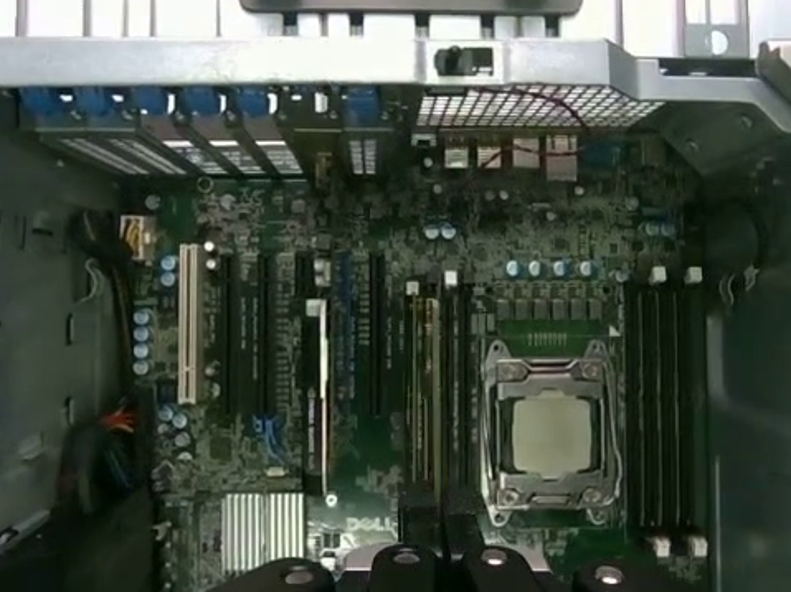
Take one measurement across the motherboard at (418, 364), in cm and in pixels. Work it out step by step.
Real size ~ 31.5 cm
Opposite edges: (137, 377), (700, 351)
Apparent size = sqrt((700 - 137)**2 + (377 - 351)**2) = 564 px
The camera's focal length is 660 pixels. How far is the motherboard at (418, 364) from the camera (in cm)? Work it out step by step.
Depth = focal length * real size / apparent size = 660 * 31.5 / 564 = 36.9 cm
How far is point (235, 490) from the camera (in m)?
0.360
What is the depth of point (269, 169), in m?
0.348
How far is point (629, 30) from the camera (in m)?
0.398
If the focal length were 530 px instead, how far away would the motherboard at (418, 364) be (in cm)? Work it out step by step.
Depth = focal length * real size / apparent size = 530 * 31.5 / 564 = 29.6 cm
